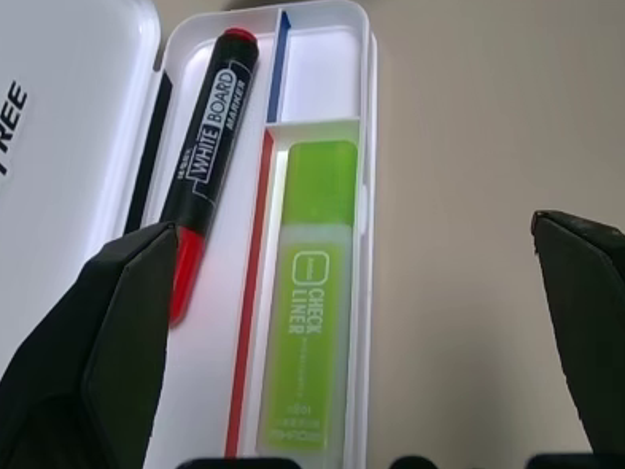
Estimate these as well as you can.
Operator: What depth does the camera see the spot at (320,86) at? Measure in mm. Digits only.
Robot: 246
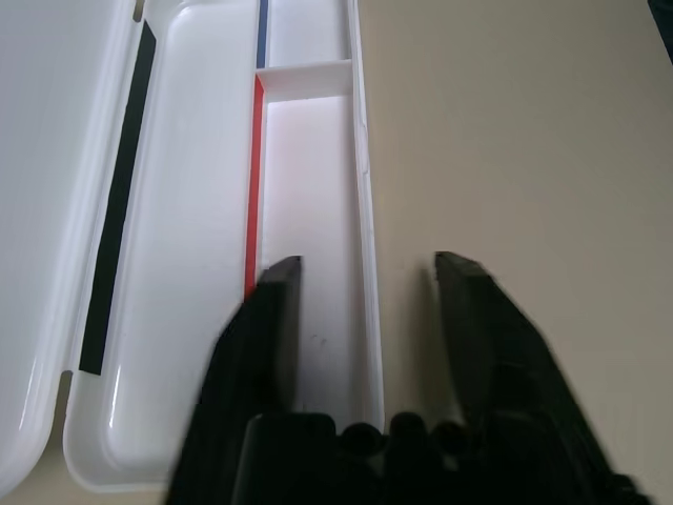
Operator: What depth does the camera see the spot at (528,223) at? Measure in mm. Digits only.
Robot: 137
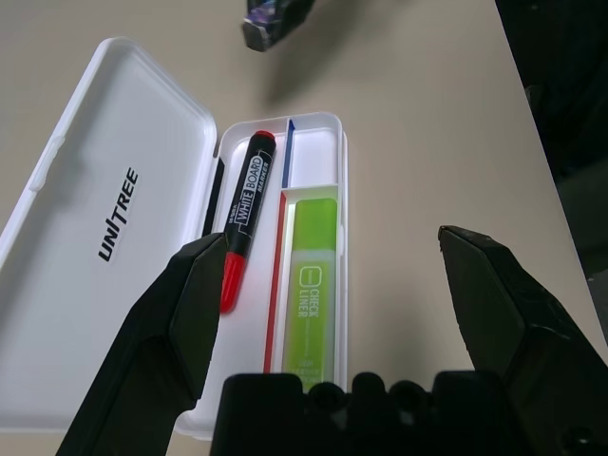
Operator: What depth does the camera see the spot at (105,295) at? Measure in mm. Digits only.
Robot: 174
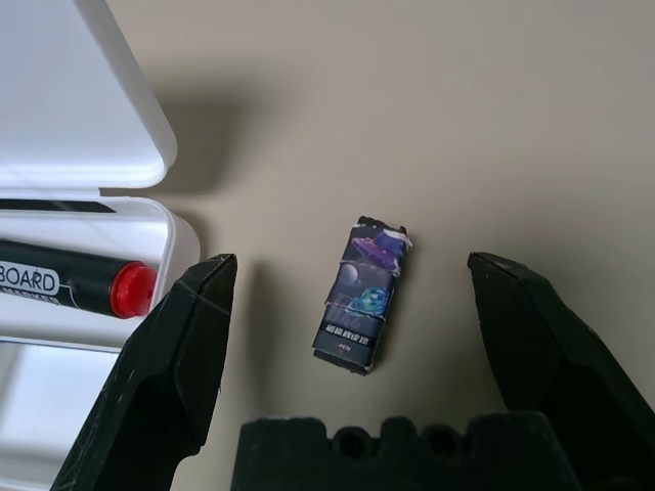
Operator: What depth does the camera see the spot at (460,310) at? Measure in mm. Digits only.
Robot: 114
